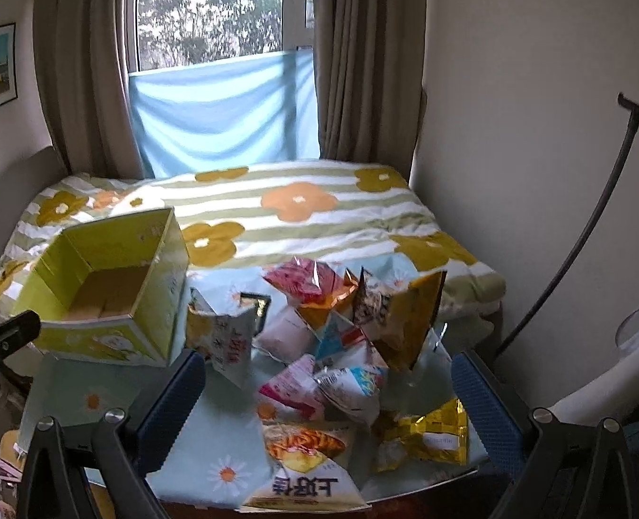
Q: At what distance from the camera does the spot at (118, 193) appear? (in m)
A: It's 1.245 m away.
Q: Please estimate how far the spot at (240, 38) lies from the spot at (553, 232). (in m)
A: Around 1.714 m.
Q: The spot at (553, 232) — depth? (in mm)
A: It's roughly 610 mm from the lens.
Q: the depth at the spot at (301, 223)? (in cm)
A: Roughly 100.8 cm.
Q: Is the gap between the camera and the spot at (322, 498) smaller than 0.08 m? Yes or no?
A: No
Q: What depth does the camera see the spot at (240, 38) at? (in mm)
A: The depth is 1242 mm.
